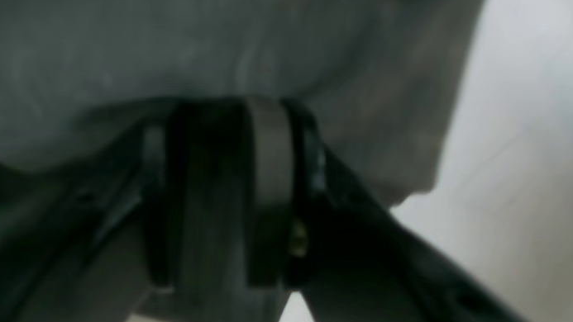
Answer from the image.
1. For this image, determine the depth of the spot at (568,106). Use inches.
Roughly 7.0 in
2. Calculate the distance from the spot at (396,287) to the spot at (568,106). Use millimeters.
Roughly 145 mm
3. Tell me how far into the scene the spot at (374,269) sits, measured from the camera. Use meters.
Roughly 0.075 m
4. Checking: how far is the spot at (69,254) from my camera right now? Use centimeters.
Roughly 6.7 cm
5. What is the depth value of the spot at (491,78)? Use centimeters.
Roughly 17.0 cm
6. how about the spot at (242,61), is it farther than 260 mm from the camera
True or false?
False
